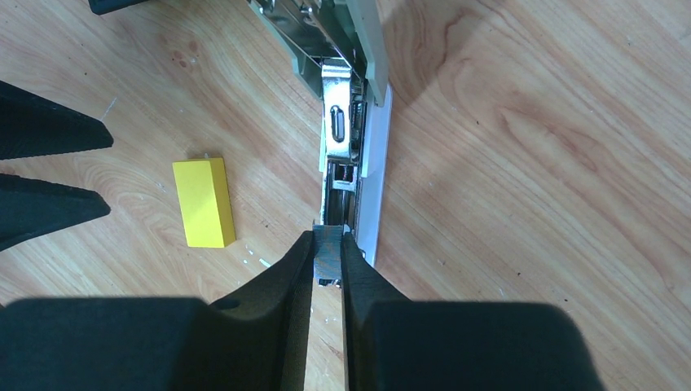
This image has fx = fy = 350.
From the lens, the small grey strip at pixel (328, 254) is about one hundred forty-one millimetres away.
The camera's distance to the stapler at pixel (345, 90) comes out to one hundred twenty-four millimetres.
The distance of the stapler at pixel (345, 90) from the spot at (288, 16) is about thirty-five millimetres.
